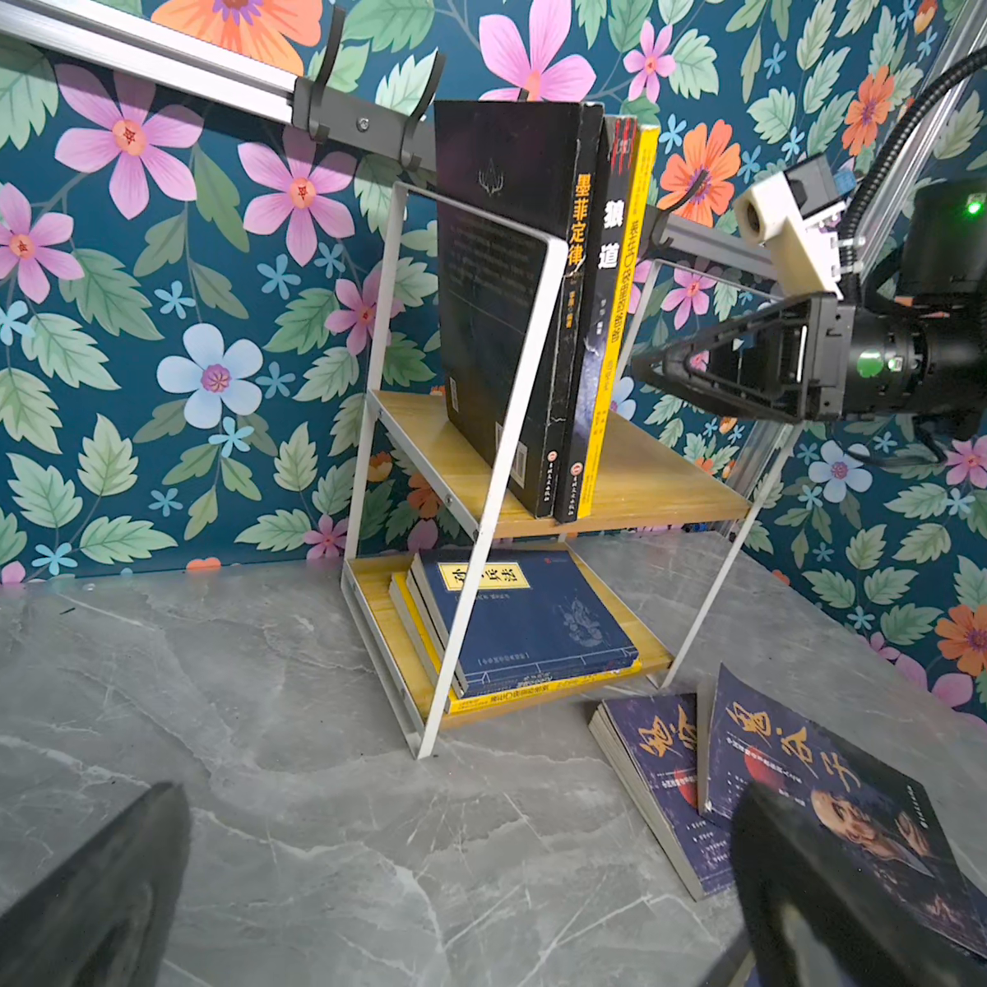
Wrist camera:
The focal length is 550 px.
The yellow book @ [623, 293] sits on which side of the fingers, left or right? right
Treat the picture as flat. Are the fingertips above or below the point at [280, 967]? above
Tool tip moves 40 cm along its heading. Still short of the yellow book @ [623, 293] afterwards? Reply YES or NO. NO
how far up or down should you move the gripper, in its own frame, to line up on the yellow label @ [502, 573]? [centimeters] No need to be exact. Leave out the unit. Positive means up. -21
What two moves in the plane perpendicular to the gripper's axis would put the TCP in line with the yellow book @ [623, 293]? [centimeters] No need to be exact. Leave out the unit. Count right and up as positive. 9, 5
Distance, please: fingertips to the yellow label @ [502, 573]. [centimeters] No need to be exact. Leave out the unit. 44
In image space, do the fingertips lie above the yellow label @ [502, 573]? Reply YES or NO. NO
